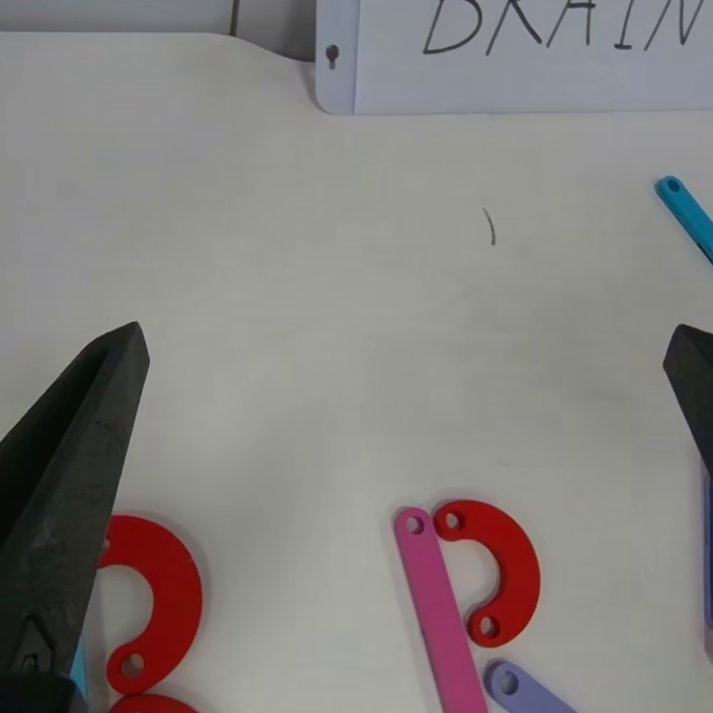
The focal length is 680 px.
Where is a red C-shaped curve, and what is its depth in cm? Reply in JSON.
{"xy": [145, 546], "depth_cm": 28.4}
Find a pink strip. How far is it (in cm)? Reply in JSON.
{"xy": [415, 531], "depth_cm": 32.3}
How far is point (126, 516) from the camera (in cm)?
28.8
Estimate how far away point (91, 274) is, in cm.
33.6
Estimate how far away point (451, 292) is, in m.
0.385
